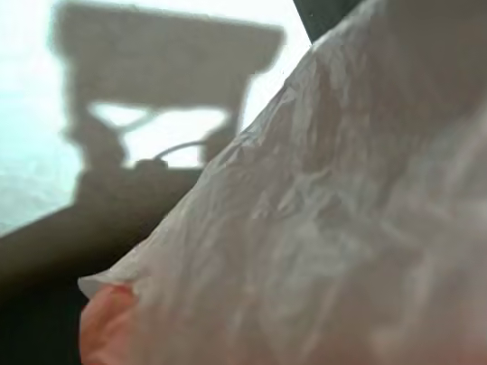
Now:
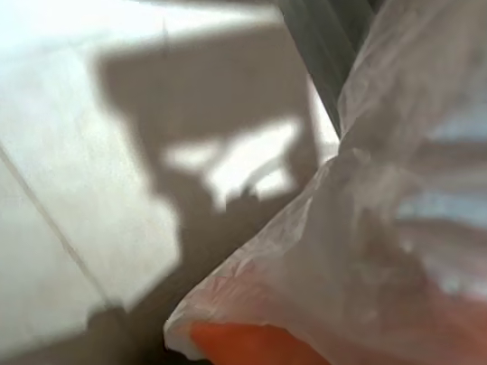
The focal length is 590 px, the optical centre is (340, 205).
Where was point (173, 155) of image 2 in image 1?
[100, 108]
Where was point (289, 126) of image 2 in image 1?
[217, 118]
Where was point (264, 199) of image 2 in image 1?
[172, 168]
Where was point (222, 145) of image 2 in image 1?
[150, 114]
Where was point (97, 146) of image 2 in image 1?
[29, 78]
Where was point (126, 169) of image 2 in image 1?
[51, 108]
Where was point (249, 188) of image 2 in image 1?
[162, 155]
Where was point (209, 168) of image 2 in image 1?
[130, 129]
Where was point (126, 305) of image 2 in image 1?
[1, 231]
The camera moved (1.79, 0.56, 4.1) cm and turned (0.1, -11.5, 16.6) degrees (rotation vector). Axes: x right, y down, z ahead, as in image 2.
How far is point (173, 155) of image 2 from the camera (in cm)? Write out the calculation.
Same point in image 1: (100, 108)
Lens distortion: small
With the camera's turn undone = (100, 108) rotated by (-0.1, 11.5, -16.6) degrees = (212, 167)
Shift in x = 212 - 173 = 39 px
Pixels from centre = 212 - 340 = -128 px
Depth = (focal length * move right - pixels from centre * move ahead) / shift = (590 * 1.79 - (-128) * 4.1) / 39 = (1056.1 - (-524.8)) / 39 = 1580.9 / 39 = 40.5 cm
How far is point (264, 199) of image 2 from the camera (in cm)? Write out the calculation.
Same point in image 1: (172, 168)
Lens distortion: small
With the camera's turn undone = (172, 168) rotated by (-0.1, 11.5, -16.6) degrees = (290, 201)
Shift in x = 290 - 264 = 26 px
Pixels from centre = 290 - 340 = -50 px
Depth = (focal length * move right - pixels from centre * move ahead) / shift = (590 * 1.79 - (-50) * 4.1) / 26 = (1056.1 - (-205)) / 26 = 1261.1 / 26 = 48.5 cm
